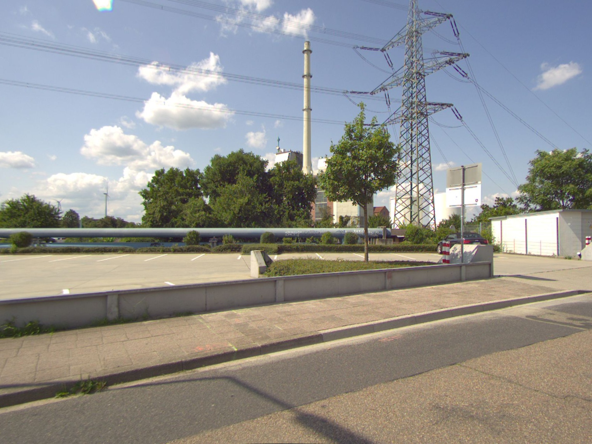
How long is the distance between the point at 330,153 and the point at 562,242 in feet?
59.4

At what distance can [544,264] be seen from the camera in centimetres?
1458

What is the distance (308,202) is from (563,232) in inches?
1947

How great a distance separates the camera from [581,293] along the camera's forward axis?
878cm

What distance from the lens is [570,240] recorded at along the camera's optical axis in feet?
71.9

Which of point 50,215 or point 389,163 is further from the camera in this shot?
point 50,215

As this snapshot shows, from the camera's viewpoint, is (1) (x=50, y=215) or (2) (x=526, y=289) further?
(1) (x=50, y=215)

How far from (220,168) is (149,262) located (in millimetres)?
49103

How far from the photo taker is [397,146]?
10.7 metres

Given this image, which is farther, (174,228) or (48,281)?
(174,228)

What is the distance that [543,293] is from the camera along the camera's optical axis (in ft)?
28.7

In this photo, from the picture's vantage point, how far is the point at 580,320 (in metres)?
6.28

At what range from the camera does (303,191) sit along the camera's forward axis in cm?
6893

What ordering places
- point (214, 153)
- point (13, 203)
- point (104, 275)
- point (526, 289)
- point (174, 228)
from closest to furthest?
point (526, 289) → point (104, 275) → point (174, 228) → point (13, 203) → point (214, 153)

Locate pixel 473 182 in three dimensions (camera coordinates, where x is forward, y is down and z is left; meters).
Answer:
(10.85, -1.10, -5.21)

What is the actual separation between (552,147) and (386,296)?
44.8 metres

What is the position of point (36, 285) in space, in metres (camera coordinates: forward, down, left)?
(9.95, 1.69, 7.20)

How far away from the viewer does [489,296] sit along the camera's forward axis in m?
7.89

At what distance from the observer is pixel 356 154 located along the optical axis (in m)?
10.5

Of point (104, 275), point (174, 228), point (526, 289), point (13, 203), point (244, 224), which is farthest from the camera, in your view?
point (13, 203)

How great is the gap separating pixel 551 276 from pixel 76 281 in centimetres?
1446

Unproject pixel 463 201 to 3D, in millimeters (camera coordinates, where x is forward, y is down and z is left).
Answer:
(11207, -585, -5096)

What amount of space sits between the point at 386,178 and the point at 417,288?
3.17m
